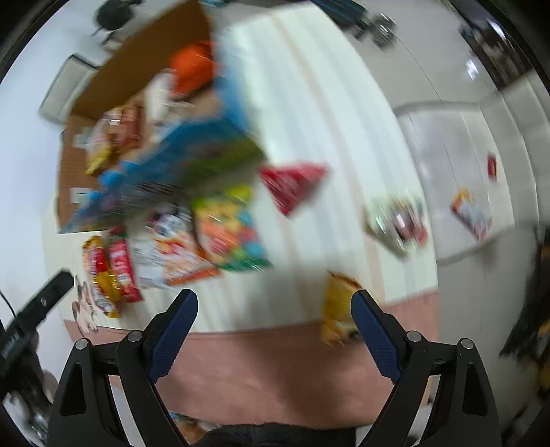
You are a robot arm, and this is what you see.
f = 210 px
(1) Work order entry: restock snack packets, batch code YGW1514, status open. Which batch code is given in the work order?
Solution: YGW1514
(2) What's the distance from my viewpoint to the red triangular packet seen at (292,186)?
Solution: 21.0 centimetres
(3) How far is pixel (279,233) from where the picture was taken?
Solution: 22.8 centimetres
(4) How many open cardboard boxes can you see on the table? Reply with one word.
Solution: One
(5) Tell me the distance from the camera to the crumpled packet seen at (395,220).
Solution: 18.4 centimetres
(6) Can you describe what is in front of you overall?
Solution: I'm looking down at a pale tabletop with a brownish-pink section, where several colourful snack-like packets are scattered. An open box with blue on its outside sits at the upper left and holds more packets. Black gripper fingers reach in from the bottom of the view, and a grey floor with a few small items on it is visible to the right.
